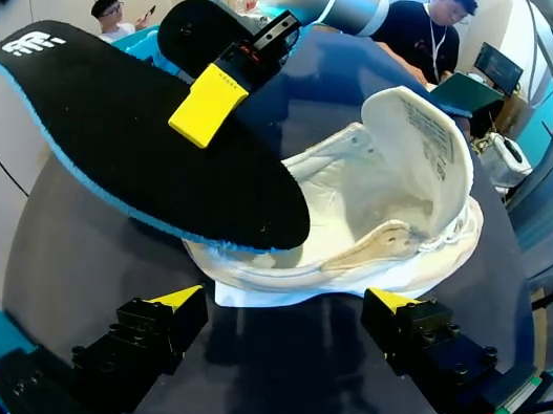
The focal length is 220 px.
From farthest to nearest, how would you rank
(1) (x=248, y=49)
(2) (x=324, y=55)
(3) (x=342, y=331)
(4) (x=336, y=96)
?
(2) (x=324, y=55)
(4) (x=336, y=96)
(3) (x=342, y=331)
(1) (x=248, y=49)

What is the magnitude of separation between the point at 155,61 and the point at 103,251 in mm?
380

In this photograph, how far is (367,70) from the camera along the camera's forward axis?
17.66 inches

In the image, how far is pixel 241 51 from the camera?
0.126 meters

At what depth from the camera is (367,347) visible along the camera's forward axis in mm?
157

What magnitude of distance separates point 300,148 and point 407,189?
6.86 inches

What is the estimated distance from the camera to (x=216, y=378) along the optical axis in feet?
0.475

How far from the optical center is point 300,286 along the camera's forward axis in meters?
0.119

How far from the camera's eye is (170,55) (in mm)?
140

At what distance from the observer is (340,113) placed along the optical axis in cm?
33.2

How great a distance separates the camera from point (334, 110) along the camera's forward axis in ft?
1.105

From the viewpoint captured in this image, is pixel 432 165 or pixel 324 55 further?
pixel 324 55

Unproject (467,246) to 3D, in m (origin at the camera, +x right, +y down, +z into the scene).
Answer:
(0.173, 0.037, 0.144)

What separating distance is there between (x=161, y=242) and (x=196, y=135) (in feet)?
0.567

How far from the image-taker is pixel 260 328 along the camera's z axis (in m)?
0.171

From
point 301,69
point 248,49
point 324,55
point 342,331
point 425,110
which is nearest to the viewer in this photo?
point 425,110

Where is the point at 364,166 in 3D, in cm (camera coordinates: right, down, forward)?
(6.3, -2.9, 14.8)

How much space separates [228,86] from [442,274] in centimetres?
20.8

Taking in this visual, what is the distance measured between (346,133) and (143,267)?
0.227m

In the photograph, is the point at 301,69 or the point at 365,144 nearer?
the point at 365,144

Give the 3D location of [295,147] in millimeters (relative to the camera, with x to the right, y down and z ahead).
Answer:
(25, -79, 286)
